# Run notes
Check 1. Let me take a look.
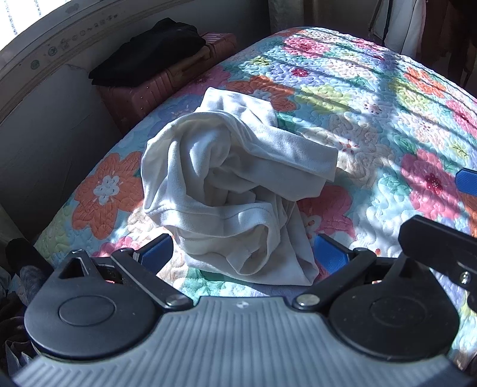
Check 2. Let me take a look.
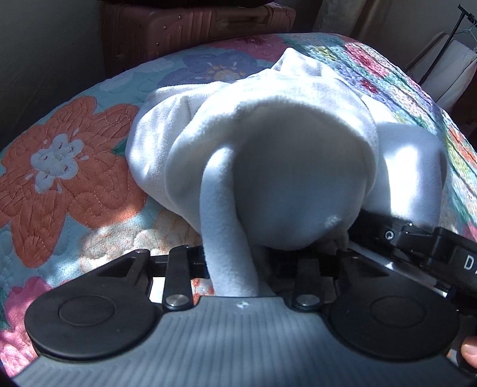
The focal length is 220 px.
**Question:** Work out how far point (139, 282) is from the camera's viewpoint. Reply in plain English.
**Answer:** From where the picture was taken, point (139, 282) is about 2.7 inches away.

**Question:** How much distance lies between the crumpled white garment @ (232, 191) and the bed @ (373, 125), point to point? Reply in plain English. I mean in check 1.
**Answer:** In the real scene, the crumpled white garment @ (232, 191) and the bed @ (373, 125) are separated by 12.9 inches, point to point.

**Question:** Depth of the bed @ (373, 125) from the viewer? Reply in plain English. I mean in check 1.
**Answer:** The bed @ (373, 125) appears at a camera distance of 15.2 inches.

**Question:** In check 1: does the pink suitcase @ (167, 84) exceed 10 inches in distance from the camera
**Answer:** Yes

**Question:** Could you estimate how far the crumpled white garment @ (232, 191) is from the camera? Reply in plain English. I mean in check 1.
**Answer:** Seen from the camera, the crumpled white garment @ (232, 191) lies at a depth of 10.8 inches.

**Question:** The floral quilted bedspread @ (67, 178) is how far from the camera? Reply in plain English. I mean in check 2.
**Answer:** The camera sees the floral quilted bedspread @ (67, 178) at a depth of 5.8 inches.

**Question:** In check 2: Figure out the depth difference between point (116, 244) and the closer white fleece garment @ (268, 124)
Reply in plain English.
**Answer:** Along the optical axis, point (116, 244) is offset behind the white fleece garment @ (268, 124) by 2.3 inches.

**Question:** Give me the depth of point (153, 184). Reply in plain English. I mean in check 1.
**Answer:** The camera sees point (153, 184) at a depth of 10.2 inches.

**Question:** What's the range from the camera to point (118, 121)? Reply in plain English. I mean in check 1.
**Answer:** Along the camera's viewing axis, point (118, 121) is 23.4 inches out.

